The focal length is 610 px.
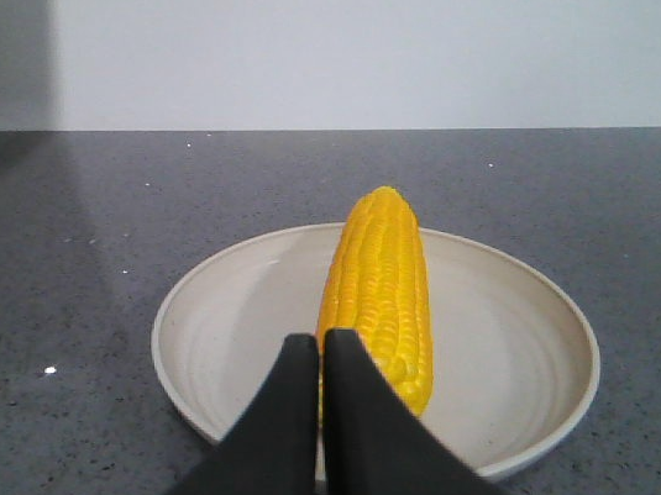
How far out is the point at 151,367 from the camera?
28.9 centimetres

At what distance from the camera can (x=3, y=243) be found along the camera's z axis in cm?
40.0

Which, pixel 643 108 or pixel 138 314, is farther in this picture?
pixel 643 108

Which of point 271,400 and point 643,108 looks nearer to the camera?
point 271,400

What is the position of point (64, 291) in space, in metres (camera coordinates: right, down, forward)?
(-0.152, 0.025, 0.347)

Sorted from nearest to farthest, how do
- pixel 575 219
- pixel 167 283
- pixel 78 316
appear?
pixel 78 316
pixel 167 283
pixel 575 219

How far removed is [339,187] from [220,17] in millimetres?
231

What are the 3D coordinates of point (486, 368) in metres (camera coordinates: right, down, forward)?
(0.071, 0.055, 0.283)

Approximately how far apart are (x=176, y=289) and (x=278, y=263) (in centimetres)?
6.7

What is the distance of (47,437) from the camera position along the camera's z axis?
0.816 feet

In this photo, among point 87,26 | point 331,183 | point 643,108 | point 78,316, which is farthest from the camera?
point 643,108

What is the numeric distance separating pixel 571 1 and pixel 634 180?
0.665 ft

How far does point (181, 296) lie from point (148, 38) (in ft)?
1.283

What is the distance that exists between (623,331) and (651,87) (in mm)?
427

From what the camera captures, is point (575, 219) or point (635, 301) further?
point (575, 219)

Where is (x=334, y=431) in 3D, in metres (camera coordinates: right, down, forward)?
(0.000, 0.028, 0.096)

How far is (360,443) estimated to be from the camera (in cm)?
7.9

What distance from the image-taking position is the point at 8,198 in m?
0.472

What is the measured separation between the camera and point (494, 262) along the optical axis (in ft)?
1.102

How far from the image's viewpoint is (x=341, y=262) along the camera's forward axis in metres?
0.285

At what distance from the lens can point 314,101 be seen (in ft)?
2.076

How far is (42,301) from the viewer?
1.106 ft

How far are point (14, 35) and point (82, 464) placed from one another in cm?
50.5
